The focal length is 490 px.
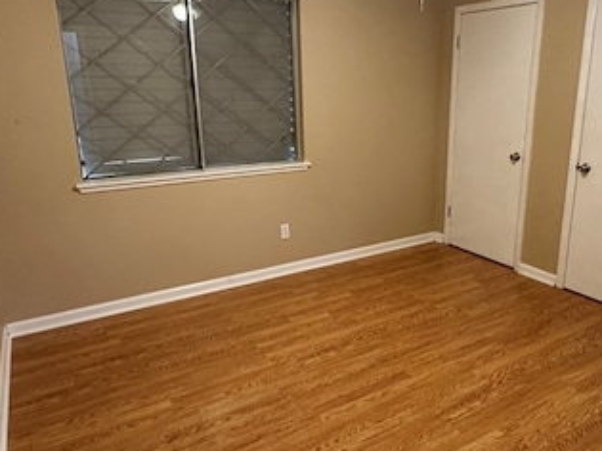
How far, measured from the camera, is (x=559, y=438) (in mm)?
1908

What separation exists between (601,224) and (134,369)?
291 cm

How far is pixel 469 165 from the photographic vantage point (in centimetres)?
390

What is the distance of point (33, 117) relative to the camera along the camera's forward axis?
9.46ft

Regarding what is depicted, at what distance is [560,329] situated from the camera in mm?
2733

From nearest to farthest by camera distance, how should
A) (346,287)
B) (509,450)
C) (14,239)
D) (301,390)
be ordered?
(509,450) → (301,390) → (14,239) → (346,287)

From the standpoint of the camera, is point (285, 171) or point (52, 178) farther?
point (285, 171)

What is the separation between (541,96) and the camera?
3.17 meters

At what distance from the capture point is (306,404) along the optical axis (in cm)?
227

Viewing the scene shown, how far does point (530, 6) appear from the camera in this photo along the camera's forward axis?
3.14 metres

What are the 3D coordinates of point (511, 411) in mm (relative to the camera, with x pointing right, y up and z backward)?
(962, -841, -2090)

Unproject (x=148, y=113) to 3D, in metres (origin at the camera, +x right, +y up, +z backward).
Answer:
(-0.93, 0.71, -3.25)

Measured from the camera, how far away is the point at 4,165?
2.87 metres

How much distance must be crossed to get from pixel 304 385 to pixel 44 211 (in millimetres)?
1796

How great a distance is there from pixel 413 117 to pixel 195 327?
7.91 feet

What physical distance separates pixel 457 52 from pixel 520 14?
0.64 meters

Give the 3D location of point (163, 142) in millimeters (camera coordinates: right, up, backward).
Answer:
(-856, 546, -3327)

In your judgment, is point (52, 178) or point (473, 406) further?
point (52, 178)

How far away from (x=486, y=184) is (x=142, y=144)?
256 centimetres

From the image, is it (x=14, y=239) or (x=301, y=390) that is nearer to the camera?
(x=301, y=390)

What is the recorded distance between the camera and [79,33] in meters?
2.98

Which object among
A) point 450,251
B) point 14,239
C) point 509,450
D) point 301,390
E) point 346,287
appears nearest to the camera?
point 509,450

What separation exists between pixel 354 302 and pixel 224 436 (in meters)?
1.39
